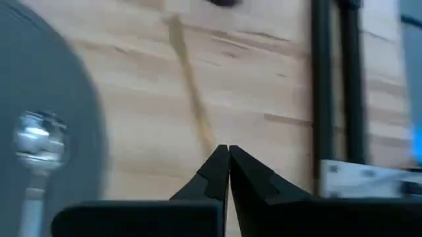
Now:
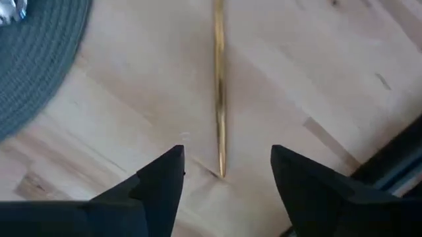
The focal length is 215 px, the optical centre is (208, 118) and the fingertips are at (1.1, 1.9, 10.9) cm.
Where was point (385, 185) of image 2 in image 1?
[328, 124]
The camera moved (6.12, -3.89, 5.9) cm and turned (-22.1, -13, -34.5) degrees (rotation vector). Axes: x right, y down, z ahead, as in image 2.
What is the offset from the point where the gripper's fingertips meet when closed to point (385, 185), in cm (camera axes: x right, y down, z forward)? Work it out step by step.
Match in image 1: (328, 124)
Lens distortion: small
Without the rotation = (328, 124) rotated by (22.1, 13, 34.5) degrees = (395, 134)
Disparity in y = 134 − 185 = -51 px
Pixels from centre = 134 − 118 = 16 px
Depth = (focal length × move down − pixels from centre × move ahead) ÷ disparity = (215 × (-3.89) − 16 × 5.9) ÷ (-51) = (-836.35 − 94.4) ÷ (-51) = -930.75 ÷ (-51) = 18.2 cm
Right of the camera ≈ 15.2 cm
Down from the camera ≈ 5.8 cm
Offset = (right, down, depth) − fingertips = (15.2, 5.8, 18.2) − (1.1, 1.9, 10.9) = (14.1, 3.9, 7.3) cm
Is that point where the fingertips would close? no
